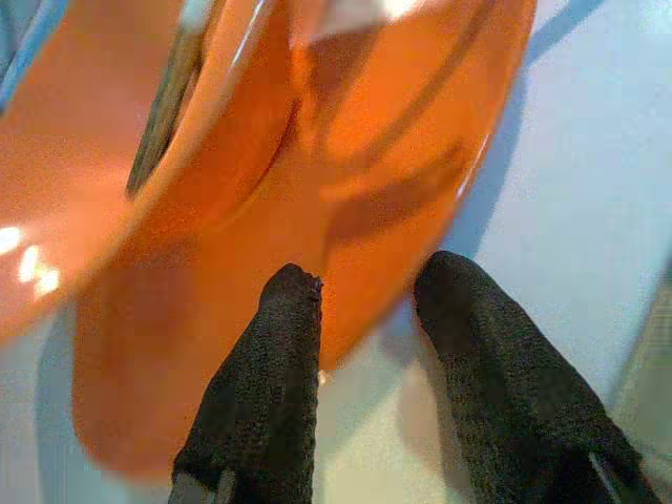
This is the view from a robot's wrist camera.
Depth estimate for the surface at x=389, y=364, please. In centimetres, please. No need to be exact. 10
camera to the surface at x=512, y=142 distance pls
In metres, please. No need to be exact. 0.10
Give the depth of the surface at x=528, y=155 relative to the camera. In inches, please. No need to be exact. 4
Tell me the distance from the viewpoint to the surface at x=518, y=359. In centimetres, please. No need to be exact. 6
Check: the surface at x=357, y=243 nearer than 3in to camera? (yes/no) no
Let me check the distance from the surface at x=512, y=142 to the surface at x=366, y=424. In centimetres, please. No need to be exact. 8
